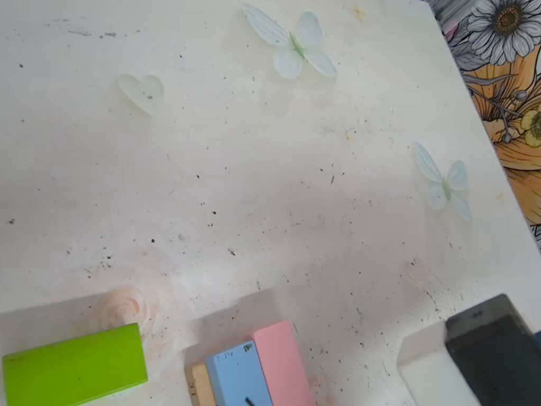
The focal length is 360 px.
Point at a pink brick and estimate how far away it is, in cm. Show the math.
Pixel: (290, 391)
Endpoints: (266, 383), (305, 371)
Span in the image = sqrt((305 - 266)^2 + (383 - 371)^2) = 41 px
Actual span ≈ 2.7 cm
Distance = focal length * actual span / span in the image = 360 * 2.7 / 41 = 23.7 cm
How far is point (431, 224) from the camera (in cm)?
40.0
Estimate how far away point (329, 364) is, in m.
0.280
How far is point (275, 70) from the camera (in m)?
0.350
